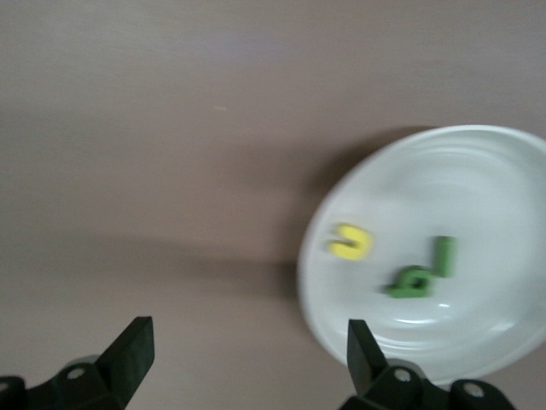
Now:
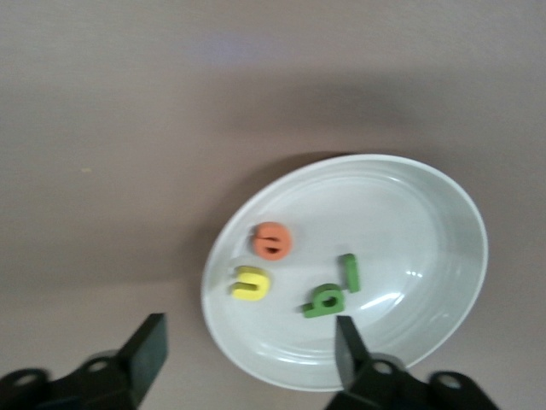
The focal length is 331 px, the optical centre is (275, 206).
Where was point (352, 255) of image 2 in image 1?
[447, 237]
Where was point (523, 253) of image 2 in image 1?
out of view
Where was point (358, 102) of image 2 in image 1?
[475, 83]
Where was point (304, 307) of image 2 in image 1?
[389, 288]
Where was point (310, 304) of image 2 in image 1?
[396, 285]
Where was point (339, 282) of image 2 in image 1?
[429, 264]
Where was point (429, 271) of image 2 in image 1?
[520, 266]
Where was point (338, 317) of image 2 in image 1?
on the gripper
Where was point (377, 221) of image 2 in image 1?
[475, 204]
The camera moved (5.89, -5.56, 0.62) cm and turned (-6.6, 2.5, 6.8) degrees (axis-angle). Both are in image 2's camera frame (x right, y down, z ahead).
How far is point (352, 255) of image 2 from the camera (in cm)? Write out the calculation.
Match in image 1: (447, 237)
Lens distortion: small
Corrected for the turn = (447, 237) rotated by (6.6, -2.5, -6.8) degrees = (429, 179)
Disparity in x = 429 − 352 = 77 px
Pixels from centre = 429 − 275 = 154 px
Depth = (focal length × move right − pixels from centre × move ahead) ÷ disparity = (331 × 5.89 − 154 × 0.62) ÷ 77 = (1949.59 − 95.48) ÷ 77 = 1854.11 ÷ 77 = 24.1 cm
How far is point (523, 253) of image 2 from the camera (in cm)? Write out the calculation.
Match in image 1: out of view, so can't triangulate
Estimated depth ≈ 26.4 cm
